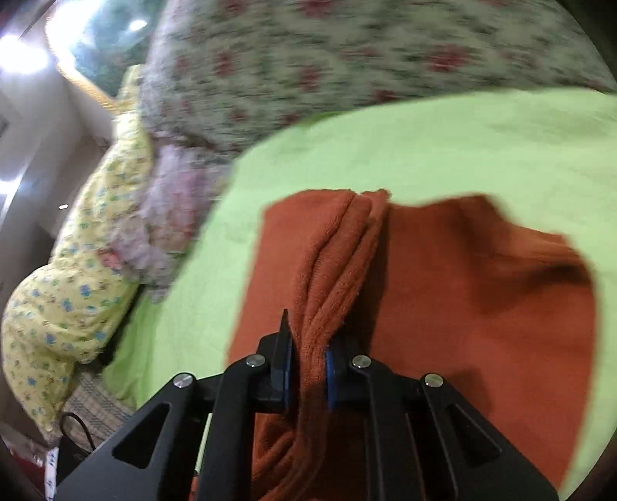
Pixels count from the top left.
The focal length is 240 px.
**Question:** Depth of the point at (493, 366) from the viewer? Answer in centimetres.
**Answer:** 8.4 centimetres

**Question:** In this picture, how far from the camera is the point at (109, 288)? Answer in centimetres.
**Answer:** 44.3 centimetres

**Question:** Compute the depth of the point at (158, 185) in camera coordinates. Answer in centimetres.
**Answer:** 45.7 centimetres

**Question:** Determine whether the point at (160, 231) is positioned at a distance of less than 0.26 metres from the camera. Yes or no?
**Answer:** no

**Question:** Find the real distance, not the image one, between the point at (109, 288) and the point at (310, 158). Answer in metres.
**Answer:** 0.554 metres

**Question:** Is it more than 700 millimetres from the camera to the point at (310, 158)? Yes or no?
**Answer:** no

